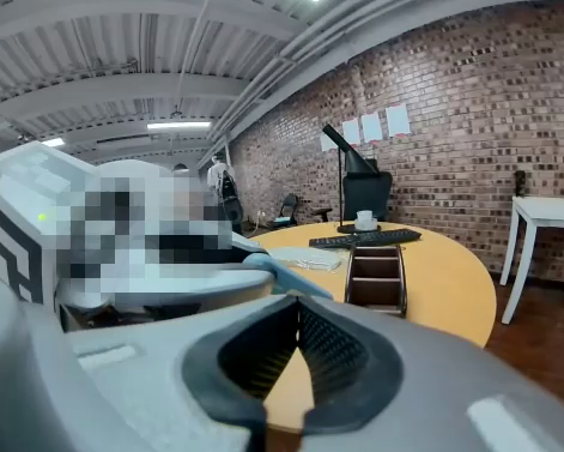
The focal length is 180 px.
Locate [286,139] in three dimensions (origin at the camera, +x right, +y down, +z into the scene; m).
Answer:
(0.063, -1.406, 2.745)

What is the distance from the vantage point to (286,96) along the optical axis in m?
2.458

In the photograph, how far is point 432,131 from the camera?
1147 mm

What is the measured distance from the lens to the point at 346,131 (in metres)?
1.868

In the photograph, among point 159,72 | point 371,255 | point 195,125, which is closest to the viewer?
point 371,255

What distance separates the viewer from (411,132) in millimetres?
1306

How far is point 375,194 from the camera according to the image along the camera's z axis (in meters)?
1.450

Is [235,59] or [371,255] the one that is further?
[235,59]

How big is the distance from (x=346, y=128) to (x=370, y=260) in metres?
2.035

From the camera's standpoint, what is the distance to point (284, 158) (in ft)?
9.602

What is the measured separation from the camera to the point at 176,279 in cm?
9.9

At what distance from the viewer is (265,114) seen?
3.027 metres

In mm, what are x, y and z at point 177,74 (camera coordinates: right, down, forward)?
(-1703, -2295, 2081)

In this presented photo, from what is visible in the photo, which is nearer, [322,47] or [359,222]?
[359,222]

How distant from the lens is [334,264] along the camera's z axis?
1.772 ft

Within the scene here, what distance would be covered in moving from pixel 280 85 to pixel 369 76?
1.622m

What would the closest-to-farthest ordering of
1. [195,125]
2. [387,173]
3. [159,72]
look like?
[387,173]
[159,72]
[195,125]

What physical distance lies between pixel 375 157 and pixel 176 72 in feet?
10.474

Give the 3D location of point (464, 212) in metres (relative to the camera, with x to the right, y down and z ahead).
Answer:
(1.569, -0.072, 1.127)

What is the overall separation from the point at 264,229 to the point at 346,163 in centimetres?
343.7

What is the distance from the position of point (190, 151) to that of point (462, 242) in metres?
6.166

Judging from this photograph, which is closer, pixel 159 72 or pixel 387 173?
pixel 387 173

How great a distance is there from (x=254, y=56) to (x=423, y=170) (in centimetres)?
281.2
